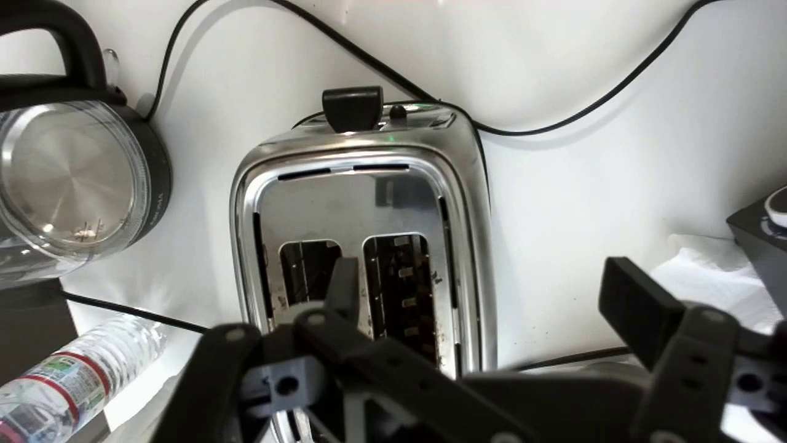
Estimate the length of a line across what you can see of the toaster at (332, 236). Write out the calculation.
Physical span ~ 15.0 cm
Edges: (232, 242), (489, 228)
Span in the image = sqrt((489 - 232)**2 + (242 - 228)**2) = 257 px
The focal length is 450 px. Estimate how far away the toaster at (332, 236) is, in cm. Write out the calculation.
Distance from the camera = focal length * physical span / span in the image = 450 * 15.0 / 257 = 26.3 cm
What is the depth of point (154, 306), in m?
0.486
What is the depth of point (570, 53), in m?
0.381
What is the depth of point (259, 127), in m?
0.424
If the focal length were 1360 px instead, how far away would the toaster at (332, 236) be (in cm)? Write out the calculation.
Distance from the camera = focal length * physical span / span in the image = 1360 * 15.0 / 257 = 79.4 cm
